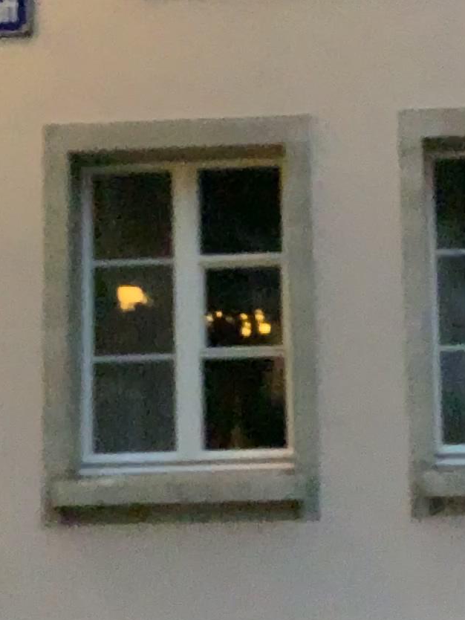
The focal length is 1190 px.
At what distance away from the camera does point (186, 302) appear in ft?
16.3

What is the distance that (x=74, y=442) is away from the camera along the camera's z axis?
4.92m

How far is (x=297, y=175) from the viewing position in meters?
4.80

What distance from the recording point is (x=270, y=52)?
4.85 m

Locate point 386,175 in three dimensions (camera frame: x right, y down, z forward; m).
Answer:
(0.62, -0.54, 4.73)

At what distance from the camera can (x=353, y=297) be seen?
4.68 m

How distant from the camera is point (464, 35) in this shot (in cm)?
475

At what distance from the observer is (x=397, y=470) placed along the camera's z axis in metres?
4.59

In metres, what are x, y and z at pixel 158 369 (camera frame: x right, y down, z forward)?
(-0.30, 0.25, 4.96)

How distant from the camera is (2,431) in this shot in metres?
4.83

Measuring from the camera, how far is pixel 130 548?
186 inches

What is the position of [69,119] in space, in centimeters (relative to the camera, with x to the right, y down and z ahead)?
(-66, -78, 493)
